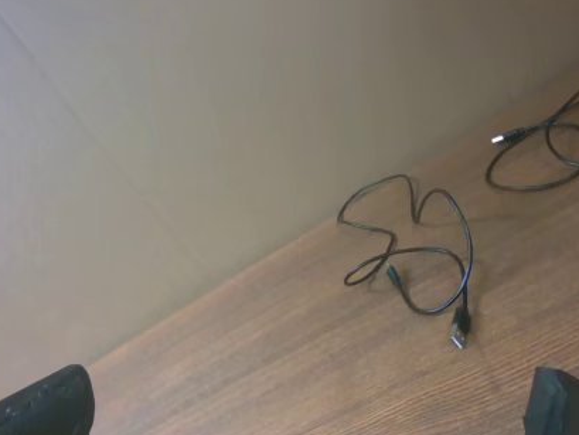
how far is it point (357, 92) to point (370, 363)
Options: 0.351 m | 0.545 m
0.351 m

What's the distance from my viewpoint to point (115, 234)?
Options: 0.394 m | 0.654 m | 1.799 m | 1.084 m
0.654 m

Between point (149, 376) and point (12, 248), how far is it?
Options: 0.134 m | 0.276 m | 0.065 m
0.276 m

How far apart are point (210, 98) and point (363, 189) in real space, point to point?
Options: 0.108 m | 0.050 m | 0.233 m
0.233 m

Give me the depth of point (363, 189).
Options: 1.575 m | 2.495 m | 0.627 m | 0.994 m
0.627 m

How much distance separates the camera from point (12, 248)?
Options: 0.234 m | 0.661 m | 0.394 m | 0.140 m
0.661 m

